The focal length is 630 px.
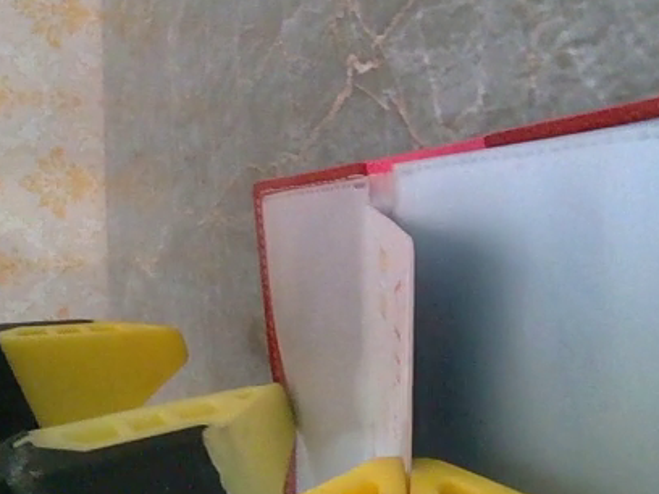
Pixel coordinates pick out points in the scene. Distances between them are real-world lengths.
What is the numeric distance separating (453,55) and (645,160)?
0.051 m

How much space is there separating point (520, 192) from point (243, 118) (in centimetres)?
14.8

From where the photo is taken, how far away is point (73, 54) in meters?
0.553

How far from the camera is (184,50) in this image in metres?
0.289

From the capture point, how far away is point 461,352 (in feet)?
0.333

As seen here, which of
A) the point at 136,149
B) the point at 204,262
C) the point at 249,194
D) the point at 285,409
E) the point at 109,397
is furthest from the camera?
the point at 136,149

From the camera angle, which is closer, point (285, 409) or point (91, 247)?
point (285, 409)

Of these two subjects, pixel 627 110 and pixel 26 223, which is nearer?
pixel 627 110

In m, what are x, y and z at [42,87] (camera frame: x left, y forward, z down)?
(0.234, 0.551, -0.131)

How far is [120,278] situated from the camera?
50.8 centimetres

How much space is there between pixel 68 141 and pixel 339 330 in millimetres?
487

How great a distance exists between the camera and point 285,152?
0.187 m

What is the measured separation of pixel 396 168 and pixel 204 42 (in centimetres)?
16.5

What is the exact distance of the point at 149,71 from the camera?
0.364 metres

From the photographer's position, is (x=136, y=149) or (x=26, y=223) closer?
(x=136, y=149)

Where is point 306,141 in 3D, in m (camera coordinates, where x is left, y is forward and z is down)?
(0.006, 0.173, -0.029)

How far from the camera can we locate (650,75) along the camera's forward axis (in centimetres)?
7.5

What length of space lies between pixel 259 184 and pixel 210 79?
69 mm

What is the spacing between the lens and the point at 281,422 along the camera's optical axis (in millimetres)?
170

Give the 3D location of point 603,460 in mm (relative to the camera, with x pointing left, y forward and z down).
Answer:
(-35, 76, 27)

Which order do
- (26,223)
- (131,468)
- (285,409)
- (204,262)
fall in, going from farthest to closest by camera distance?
(26,223) > (204,262) > (285,409) > (131,468)

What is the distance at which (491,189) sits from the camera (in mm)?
94

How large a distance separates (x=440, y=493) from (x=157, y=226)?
0.309 metres
